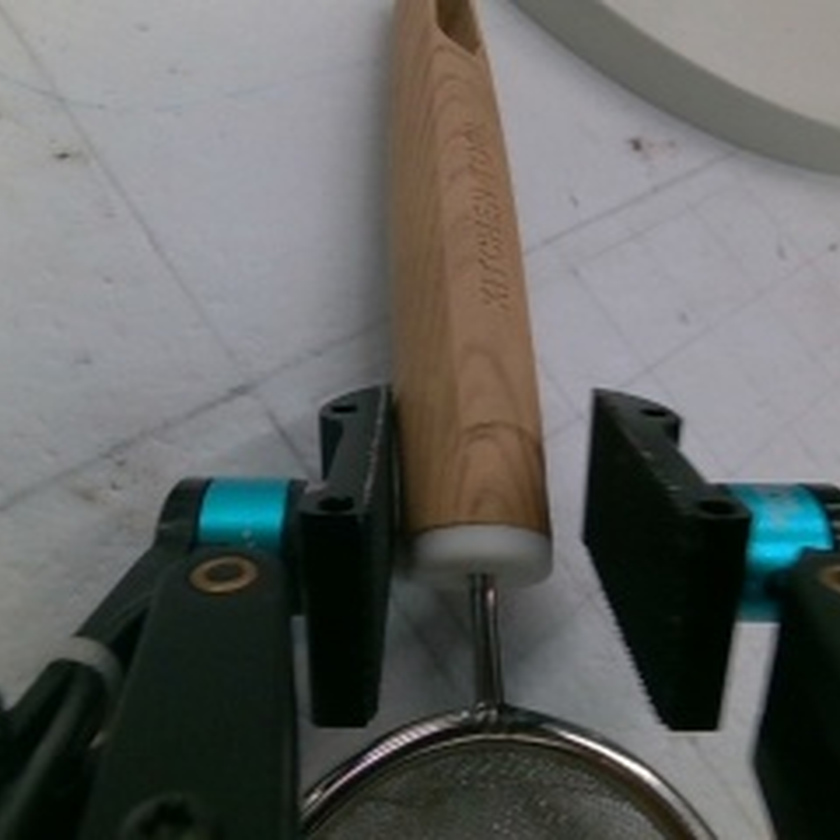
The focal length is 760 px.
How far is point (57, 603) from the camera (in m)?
0.093
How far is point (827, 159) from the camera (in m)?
0.184
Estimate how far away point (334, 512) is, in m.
0.070
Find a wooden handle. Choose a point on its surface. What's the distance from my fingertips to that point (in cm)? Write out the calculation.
Where the fingertips would meet: pixel (485, 470), depth ≈ 11.4 cm
Wooden handle: pixel (463, 341), depth ≈ 9.3 cm
Ahead = object depth - fingertip depth = 9.3 - 11.4 = -2.1 cm
Right of the fingertips ≈ -0.4 cm
Down from the fingertips ≈ -1.7 cm
Total distance = sqrt(ahead^2 + right^2 + down^2) = sqrt((-2.1)^2 + (-0.4)^2 + (-1.7)^2) = 2.7 cm
